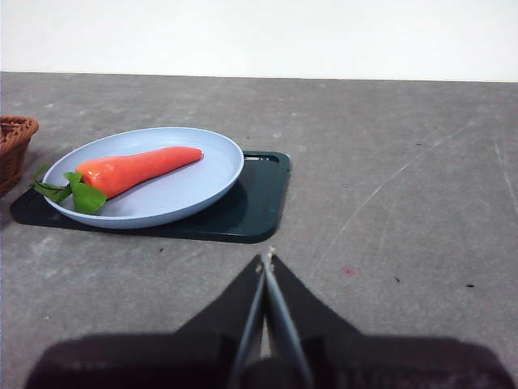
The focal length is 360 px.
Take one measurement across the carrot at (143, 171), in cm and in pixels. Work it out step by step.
Actual span: about 11.7 cm
Endpoints: (83, 181), (187, 164)
Span in pixels = sqrt((187 - 83)^2 + (181 - 164)^2) = 105 px
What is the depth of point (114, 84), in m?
0.736
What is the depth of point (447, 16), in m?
0.652
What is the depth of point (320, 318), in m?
0.085
